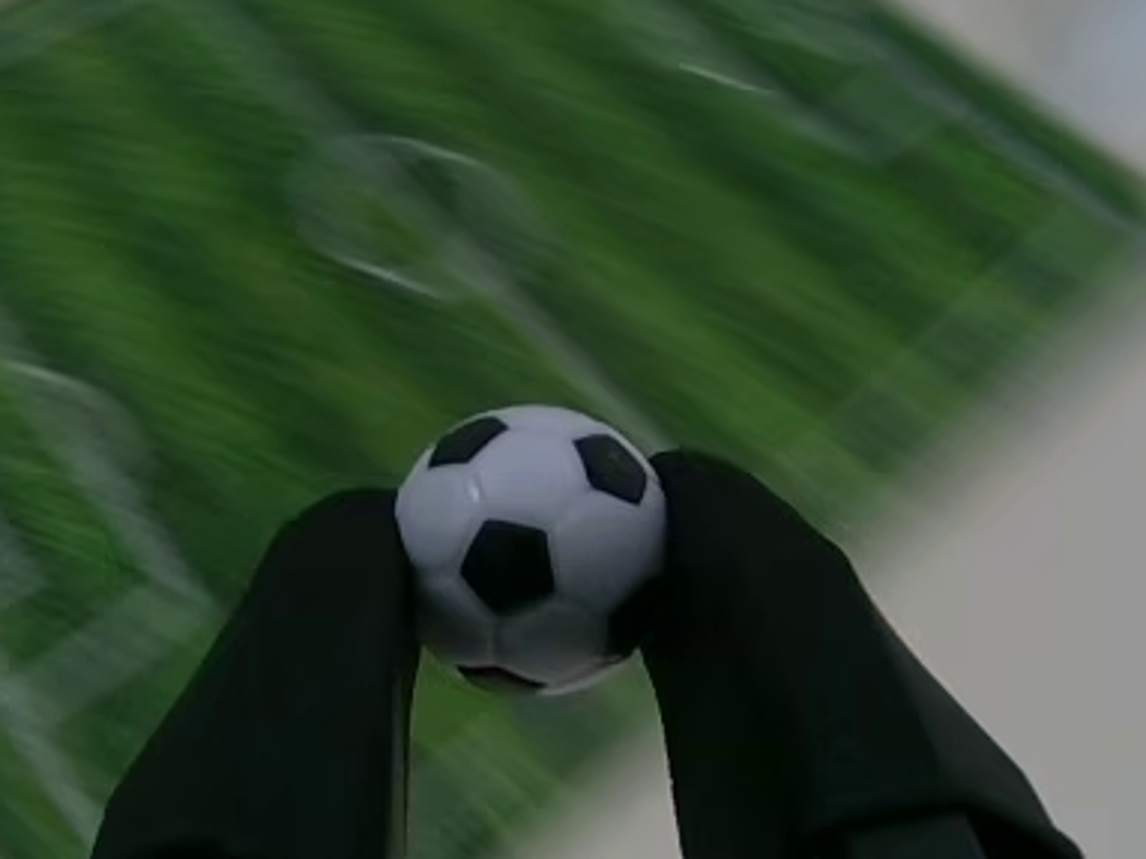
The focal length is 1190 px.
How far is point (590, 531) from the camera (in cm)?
8.6
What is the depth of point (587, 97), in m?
0.235
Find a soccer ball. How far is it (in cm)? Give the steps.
Pixel: (528, 549)
Opposite edges: (529, 408), (529, 692)
Apparent span = 692 - 408 = 284 px
Actual span ~ 2.2 cm
Distance = focal length * actual span / apparent span = 1190 * 2.2 / 284 = 9.2 cm
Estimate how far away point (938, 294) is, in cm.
20.9
